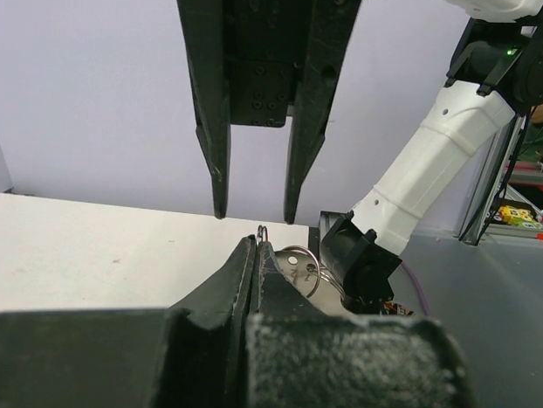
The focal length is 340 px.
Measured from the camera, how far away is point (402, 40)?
0.591 metres

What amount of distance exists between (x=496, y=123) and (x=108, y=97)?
0.670 metres

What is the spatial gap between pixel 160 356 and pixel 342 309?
0.476m

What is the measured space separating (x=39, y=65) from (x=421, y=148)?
73.2 centimetres

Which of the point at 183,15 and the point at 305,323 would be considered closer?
the point at 305,323

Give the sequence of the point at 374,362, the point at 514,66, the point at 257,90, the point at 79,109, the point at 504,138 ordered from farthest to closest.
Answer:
the point at 79,109 > the point at 504,138 > the point at 514,66 > the point at 257,90 > the point at 374,362

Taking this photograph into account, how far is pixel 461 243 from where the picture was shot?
683 mm

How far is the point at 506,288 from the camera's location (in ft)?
1.855

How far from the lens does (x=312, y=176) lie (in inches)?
28.34

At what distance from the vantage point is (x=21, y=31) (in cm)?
65.4

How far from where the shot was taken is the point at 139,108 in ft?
2.281

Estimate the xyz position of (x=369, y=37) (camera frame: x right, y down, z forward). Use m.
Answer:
(0.169, -0.287, 0.592)

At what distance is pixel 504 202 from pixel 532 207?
2.65 inches

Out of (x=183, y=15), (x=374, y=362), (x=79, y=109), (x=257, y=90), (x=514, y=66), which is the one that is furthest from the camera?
(x=79, y=109)

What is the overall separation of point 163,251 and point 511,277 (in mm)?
608

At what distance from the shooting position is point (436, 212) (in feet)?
2.299

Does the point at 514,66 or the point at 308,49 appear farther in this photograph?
the point at 514,66

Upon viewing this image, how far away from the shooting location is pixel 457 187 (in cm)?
67.3

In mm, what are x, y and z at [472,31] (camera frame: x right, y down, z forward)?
(213, -183, 363)

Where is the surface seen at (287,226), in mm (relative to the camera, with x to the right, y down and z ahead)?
(33, 46, 702)

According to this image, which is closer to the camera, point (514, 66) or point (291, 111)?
point (291, 111)

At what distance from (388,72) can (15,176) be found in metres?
0.858

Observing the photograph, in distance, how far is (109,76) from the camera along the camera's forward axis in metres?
0.673
